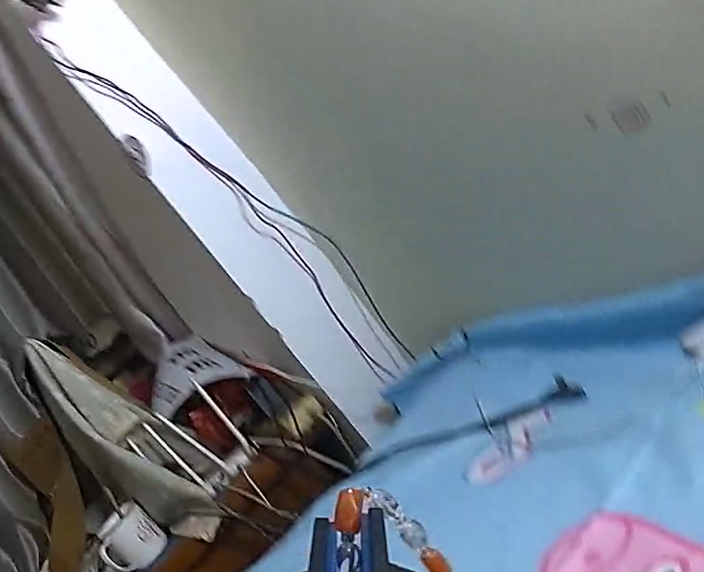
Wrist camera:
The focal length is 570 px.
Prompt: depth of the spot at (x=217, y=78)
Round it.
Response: Maybe 79 cm.

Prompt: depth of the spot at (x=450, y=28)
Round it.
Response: Maybe 49 cm.

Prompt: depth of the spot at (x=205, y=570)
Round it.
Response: Maybe 77 cm.

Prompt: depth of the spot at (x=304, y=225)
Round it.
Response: Maybe 89 cm.

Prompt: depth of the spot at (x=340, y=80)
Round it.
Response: Maybe 64 cm.

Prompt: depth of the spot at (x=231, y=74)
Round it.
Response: Maybe 77 cm.

